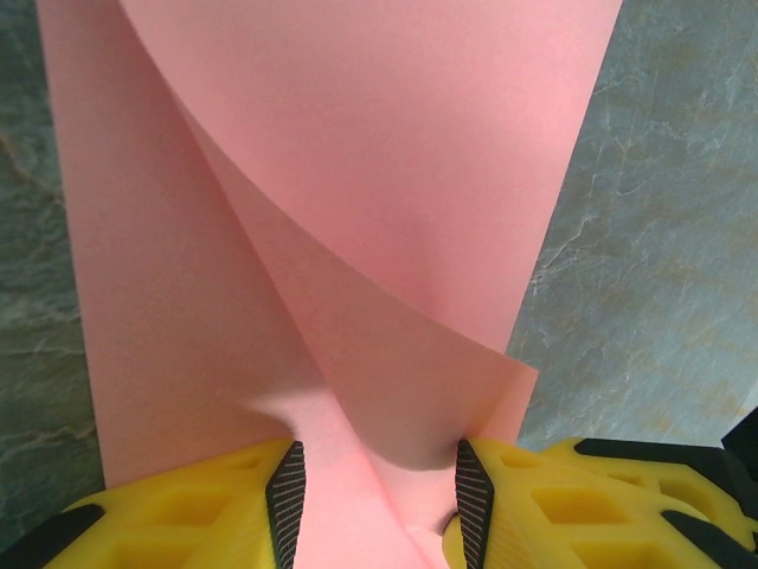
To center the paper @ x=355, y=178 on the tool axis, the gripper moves 0.2 inches left and 2.2 inches up.
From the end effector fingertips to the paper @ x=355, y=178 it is 2.2 inches.
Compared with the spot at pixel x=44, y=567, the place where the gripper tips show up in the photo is higher.
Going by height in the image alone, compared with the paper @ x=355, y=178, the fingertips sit lower.
